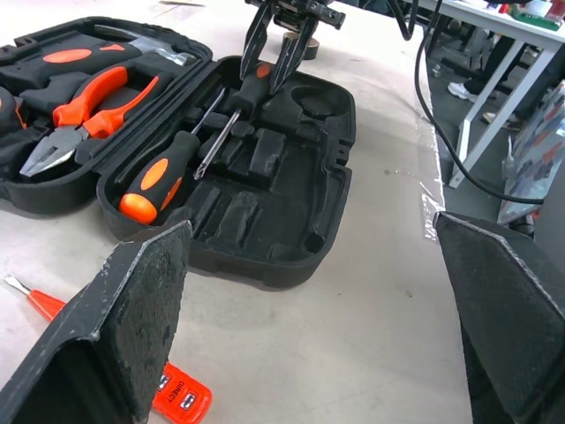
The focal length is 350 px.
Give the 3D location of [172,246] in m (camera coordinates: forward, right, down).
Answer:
(0.086, -0.027, 0.008)

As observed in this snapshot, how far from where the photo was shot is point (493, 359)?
73mm

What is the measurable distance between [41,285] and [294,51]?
25.5 cm

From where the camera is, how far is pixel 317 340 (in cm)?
17.2

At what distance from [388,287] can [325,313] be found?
1.86 inches

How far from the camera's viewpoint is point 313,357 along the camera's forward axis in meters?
0.17

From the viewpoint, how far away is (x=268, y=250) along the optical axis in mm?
195

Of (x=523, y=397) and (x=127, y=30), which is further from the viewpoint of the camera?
(x=127, y=30)

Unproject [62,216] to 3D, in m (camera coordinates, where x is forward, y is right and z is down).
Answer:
(0.189, -0.122, 0.002)

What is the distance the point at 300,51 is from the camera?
0.988ft

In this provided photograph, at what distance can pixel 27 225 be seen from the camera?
0.18 m

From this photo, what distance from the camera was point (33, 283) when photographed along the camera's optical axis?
161 millimetres

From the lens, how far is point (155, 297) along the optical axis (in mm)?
74

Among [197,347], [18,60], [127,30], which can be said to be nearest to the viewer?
[197,347]

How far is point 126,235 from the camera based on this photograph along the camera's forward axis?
181mm

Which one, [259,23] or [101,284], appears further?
[259,23]

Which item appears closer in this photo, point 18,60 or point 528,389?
point 528,389

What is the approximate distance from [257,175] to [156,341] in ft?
0.54

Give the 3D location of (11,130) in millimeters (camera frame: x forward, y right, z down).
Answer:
(205, -164, -50)

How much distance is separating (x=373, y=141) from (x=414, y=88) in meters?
0.17

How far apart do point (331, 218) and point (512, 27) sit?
1376 millimetres

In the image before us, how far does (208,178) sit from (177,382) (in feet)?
0.42

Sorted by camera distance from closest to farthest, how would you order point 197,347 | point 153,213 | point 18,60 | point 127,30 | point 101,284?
point 101,284
point 197,347
point 153,213
point 18,60
point 127,30
